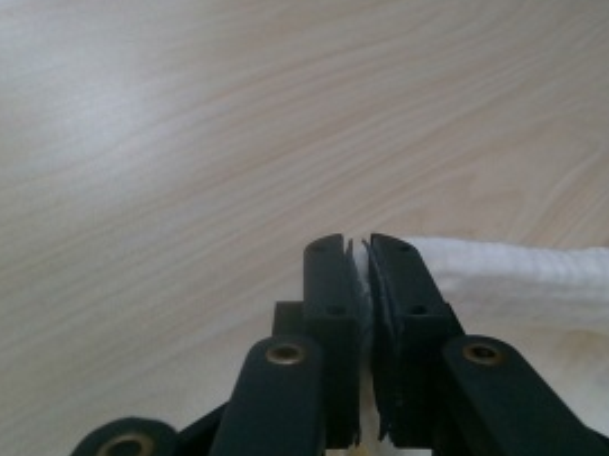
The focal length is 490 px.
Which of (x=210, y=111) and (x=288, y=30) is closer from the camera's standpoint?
(x=210, y=111)

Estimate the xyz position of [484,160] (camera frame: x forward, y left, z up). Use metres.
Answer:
(0.242, -0.089, 0.033)

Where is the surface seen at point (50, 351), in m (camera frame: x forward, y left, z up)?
(0.152, 0.079, -0.039)

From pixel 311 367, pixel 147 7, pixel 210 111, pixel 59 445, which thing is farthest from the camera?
pixel 147 7

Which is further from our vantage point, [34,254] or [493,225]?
[493,225]

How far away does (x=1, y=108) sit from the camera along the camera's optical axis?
0.220m

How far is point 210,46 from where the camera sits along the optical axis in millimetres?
277

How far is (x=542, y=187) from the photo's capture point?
23.4cm

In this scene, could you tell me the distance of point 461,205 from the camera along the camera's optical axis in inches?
8.62

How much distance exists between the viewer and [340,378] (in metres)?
0.077

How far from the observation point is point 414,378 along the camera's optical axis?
7.7 cm

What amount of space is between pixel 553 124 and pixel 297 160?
0.154 metres

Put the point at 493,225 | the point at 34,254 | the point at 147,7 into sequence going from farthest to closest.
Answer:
the point at 147,7
the point at 493,225
the point at 34,254

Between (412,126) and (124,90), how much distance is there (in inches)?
5.68

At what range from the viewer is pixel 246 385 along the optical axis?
6.5 centimetres

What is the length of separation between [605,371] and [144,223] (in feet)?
0.590

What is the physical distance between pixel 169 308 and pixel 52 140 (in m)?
0.101

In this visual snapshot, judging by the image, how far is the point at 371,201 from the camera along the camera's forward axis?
0.213 m

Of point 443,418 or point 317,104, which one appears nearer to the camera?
point 443,418

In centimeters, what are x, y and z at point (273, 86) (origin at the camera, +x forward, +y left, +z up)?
(26.0, 1.6, 7.4)

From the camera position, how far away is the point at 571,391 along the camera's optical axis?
0.165 meters

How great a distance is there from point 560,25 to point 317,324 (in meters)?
0.376

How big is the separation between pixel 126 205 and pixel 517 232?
0.165 metres
